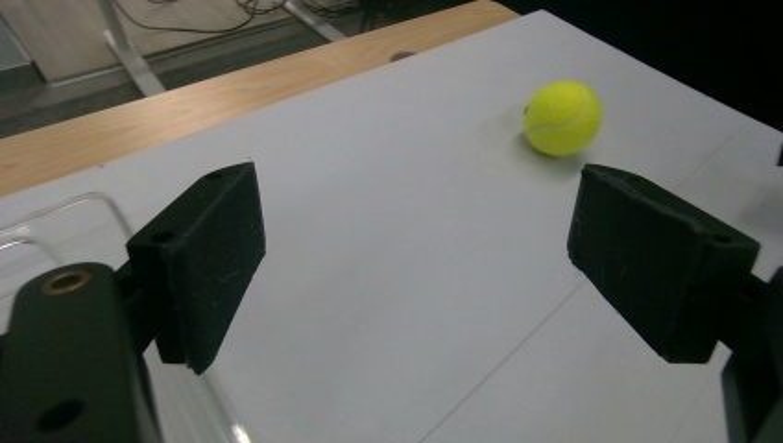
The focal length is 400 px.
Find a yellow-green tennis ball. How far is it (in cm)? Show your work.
Position in the image: (562, 119)
Endpoints: (562, 82), (562, 154)
Apparent span = 154 − 82 = 72 px
Actual span ≈ 6.1 cm
Distance = focal length × actual span / apparent span = 400 × 6.1 / 72 = 33.9 cm
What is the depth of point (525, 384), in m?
0.239
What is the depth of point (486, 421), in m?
0.223
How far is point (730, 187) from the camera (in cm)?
38.4
